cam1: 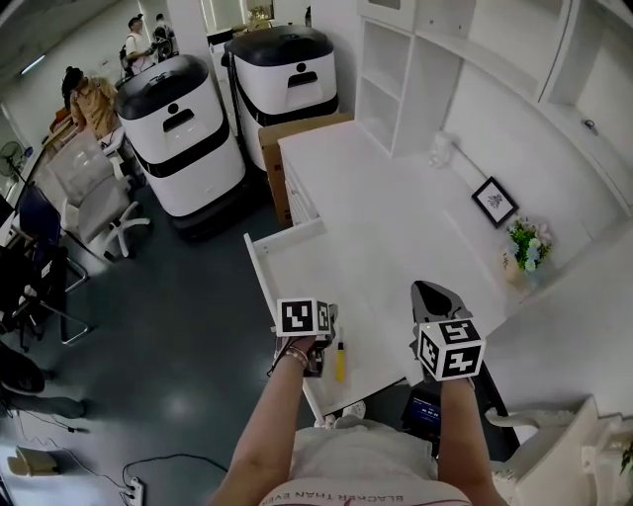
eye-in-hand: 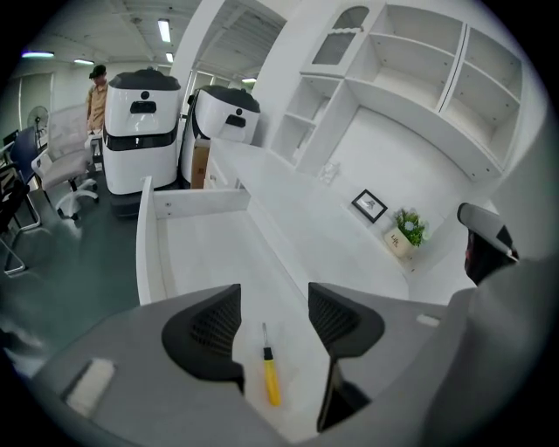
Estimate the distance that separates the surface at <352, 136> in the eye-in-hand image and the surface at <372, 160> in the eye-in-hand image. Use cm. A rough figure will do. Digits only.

19

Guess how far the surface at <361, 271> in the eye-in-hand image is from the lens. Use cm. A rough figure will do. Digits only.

28

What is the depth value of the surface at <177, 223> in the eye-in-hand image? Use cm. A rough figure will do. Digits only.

31

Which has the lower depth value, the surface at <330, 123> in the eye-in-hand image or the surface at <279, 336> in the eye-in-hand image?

surface at <279, 336> in the eye-in-hand image

